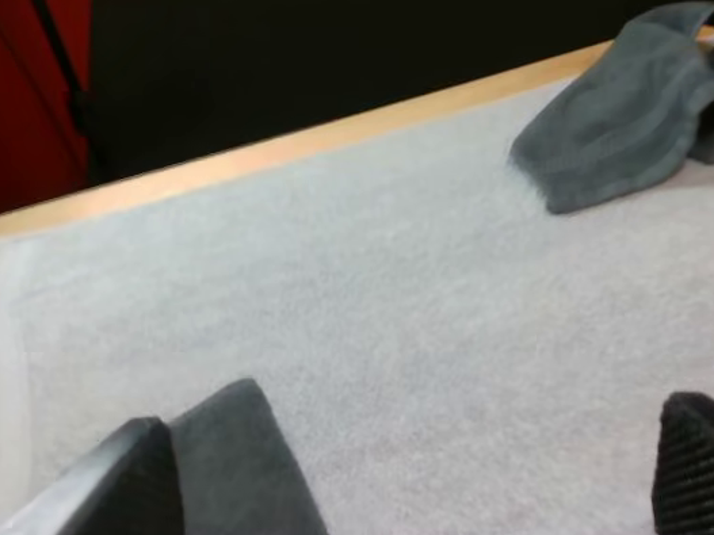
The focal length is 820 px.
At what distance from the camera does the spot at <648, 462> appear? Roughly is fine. Around 466 mm.
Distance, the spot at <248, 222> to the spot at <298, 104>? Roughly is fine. Close to 549 mm.
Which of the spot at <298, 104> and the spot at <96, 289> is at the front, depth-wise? The spot at <96, 289> is nearer.
